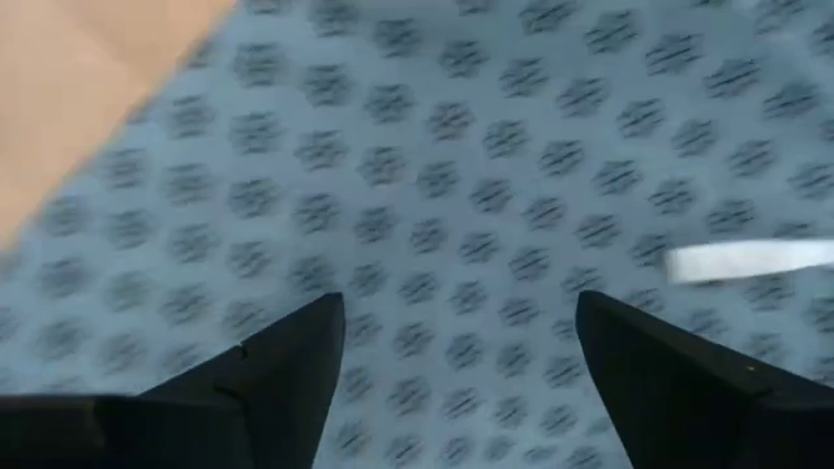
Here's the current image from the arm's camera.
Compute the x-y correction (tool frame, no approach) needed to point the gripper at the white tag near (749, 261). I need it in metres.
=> Needs 0.094 metres to the right and 0.003 metres up to point at the white tag near (749, 261).
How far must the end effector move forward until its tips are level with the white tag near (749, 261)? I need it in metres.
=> Around 0.024 metres forward.
